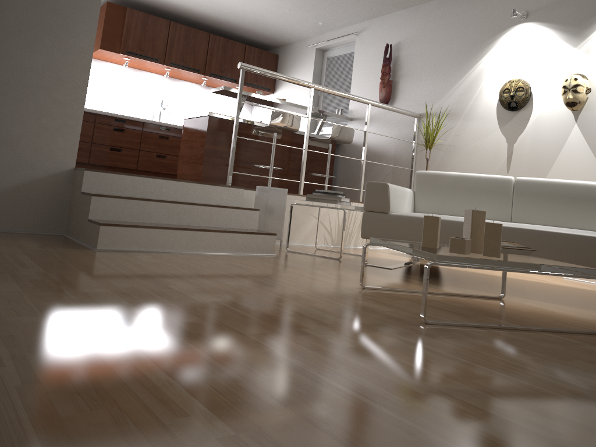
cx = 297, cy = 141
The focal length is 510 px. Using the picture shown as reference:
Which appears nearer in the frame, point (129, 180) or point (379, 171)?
point (129, 180)

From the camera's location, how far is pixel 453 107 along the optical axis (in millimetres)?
5324

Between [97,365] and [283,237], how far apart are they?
345cm

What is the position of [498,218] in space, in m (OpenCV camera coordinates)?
(1.43, 0.55, 3.63)

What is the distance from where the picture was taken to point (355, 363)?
128 cm

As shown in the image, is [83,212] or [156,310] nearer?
[156,310]

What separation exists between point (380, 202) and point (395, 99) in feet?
9.16

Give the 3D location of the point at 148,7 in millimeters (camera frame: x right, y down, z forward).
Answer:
(-2064, -1847, 7020)

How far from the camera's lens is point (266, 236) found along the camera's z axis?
3498 millimetres

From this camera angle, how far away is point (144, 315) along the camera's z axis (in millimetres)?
1527

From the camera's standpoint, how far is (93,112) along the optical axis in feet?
21.0

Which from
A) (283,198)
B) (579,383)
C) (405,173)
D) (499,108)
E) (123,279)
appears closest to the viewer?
(579,383)

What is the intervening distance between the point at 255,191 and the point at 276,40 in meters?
4.03

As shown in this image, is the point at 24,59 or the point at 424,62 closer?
the point at 24,59

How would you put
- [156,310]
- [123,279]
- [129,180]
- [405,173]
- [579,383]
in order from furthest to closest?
1. [405,173]
2. [129,180]
3. [123,279]
4. [156,310]
5. [579,383]

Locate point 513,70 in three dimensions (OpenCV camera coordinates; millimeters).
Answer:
(2048, -682, 4841)

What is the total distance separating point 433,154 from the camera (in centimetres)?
543

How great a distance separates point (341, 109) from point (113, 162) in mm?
3005

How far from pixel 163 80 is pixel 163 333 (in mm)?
6657

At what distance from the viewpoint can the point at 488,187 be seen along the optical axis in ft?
12.2

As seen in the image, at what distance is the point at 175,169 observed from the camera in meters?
7.05

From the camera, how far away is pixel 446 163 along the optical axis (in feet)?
17.4

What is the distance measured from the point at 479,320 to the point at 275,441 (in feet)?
4.69
